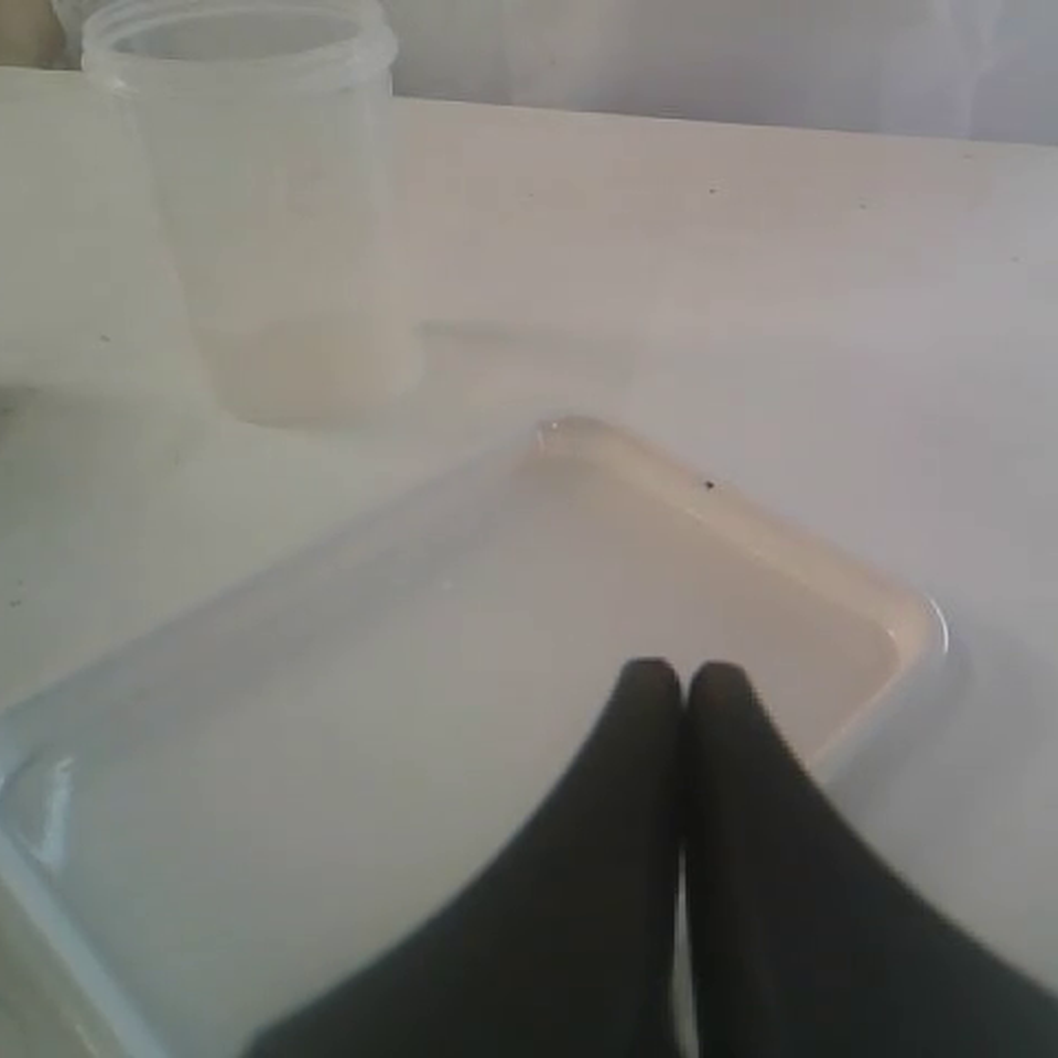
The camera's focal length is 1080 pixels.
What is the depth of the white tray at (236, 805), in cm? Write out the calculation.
Real size ≈ 22.6 cm
Edges: (15, 913), (812, 540)
Size in the image = √((812 − 15)² + (913 − 540)²) = 880 px
Distance from the camera = focal length × real size / size in the image = 1080 × 22.6 / 880 = 27.7 cm
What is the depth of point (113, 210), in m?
0.565
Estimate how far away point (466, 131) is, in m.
0.680
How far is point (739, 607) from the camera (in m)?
0.326
